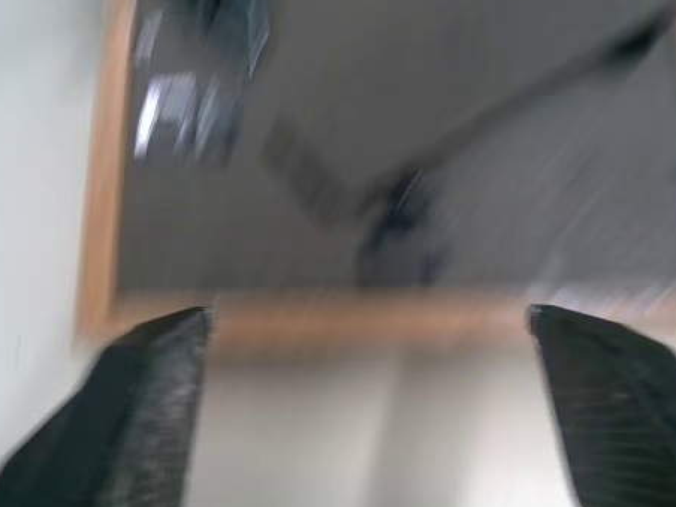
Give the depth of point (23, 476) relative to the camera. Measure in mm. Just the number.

60

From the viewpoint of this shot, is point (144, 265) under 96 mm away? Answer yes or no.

No

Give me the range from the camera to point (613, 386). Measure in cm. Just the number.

7.4

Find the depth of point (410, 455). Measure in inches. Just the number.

6.1

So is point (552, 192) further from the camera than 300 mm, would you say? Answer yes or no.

No

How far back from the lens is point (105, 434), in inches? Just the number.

2.4

